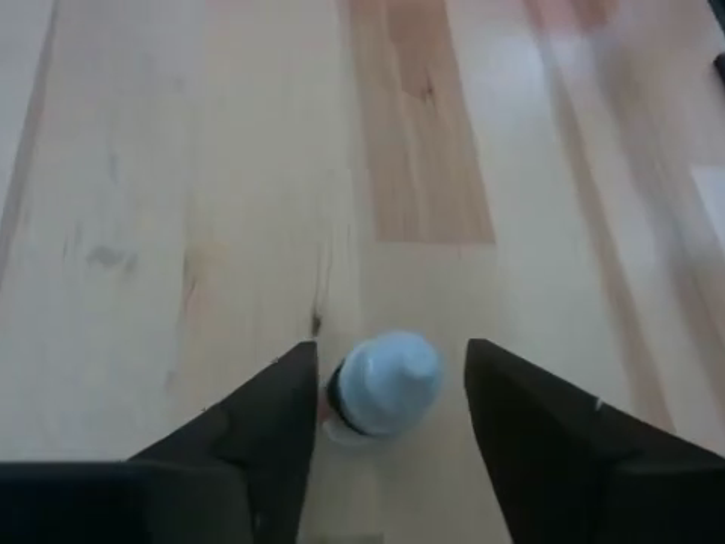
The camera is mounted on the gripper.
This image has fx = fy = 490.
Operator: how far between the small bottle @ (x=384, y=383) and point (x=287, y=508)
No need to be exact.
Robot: 0.03 meters.
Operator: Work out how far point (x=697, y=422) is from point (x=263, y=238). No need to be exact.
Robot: 0.14 meters.
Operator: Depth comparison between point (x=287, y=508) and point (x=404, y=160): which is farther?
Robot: Point (x=404, y=160).
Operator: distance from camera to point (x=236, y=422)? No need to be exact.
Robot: 0.07 meters.
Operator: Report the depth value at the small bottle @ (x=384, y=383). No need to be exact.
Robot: 0.10 meters.
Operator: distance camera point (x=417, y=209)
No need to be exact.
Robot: 0.16 meters.
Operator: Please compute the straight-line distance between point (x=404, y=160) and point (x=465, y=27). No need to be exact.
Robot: 0.08 meters.
